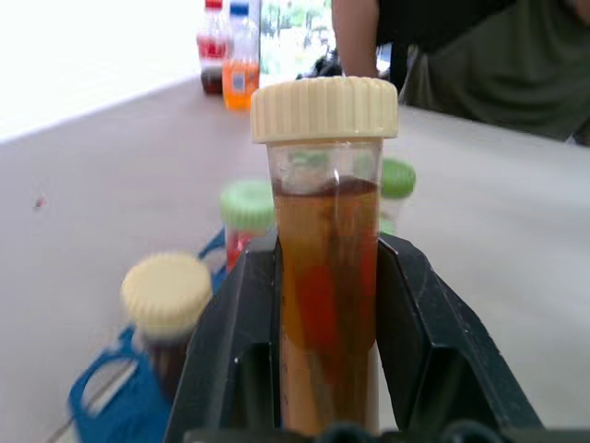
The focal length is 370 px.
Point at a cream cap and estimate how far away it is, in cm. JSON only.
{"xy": [323, 108], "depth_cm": 7.1}
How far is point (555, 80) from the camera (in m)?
0.790
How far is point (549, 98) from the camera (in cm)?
80.7
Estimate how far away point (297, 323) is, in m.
0.085
